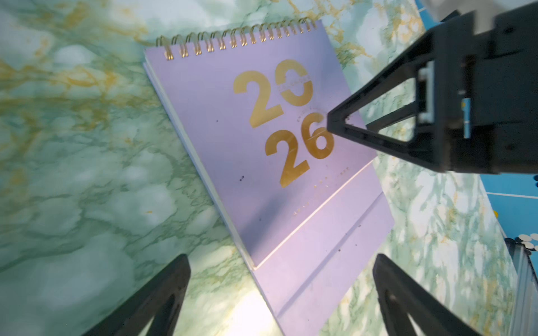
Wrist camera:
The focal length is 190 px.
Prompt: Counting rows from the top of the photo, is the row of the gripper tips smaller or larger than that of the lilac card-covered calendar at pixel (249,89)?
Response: Larger.

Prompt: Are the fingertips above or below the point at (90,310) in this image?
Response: Above.

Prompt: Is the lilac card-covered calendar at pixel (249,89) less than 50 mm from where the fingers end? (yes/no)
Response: No.

